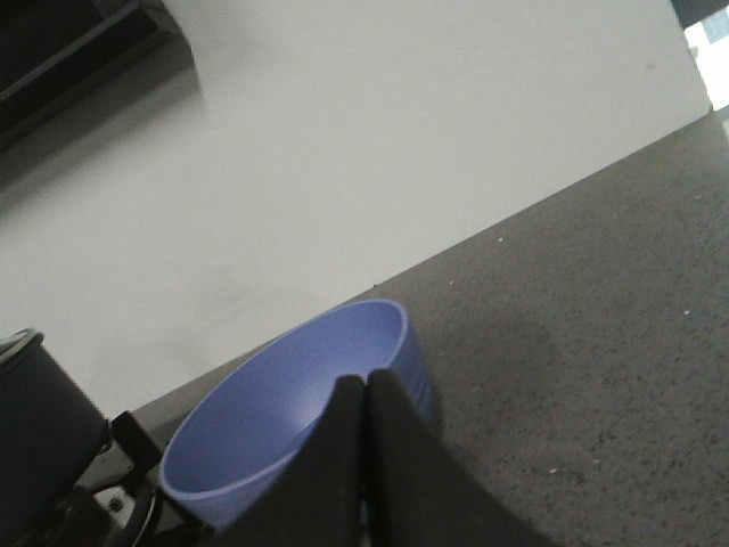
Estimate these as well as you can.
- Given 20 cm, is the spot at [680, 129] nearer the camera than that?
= No
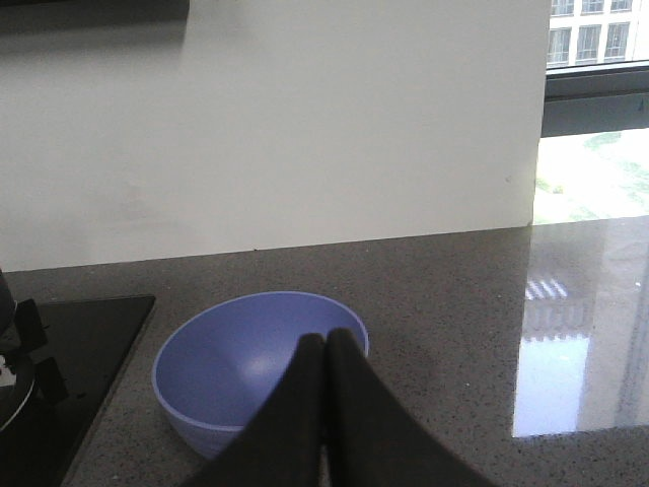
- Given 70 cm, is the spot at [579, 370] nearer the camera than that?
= Yes
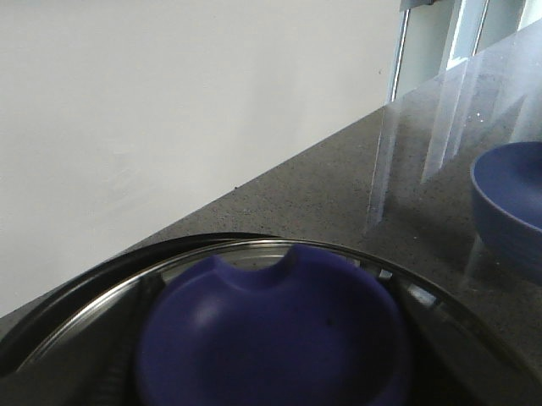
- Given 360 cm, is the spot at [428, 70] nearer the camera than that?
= Yes
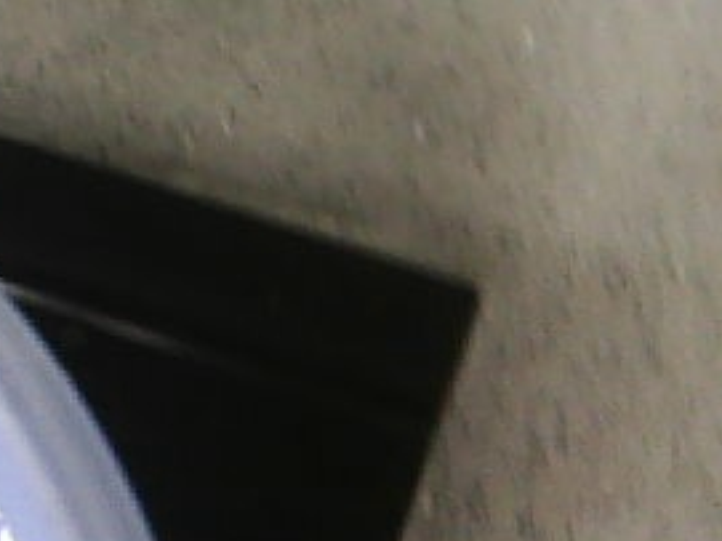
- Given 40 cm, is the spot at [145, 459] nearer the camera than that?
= Yes
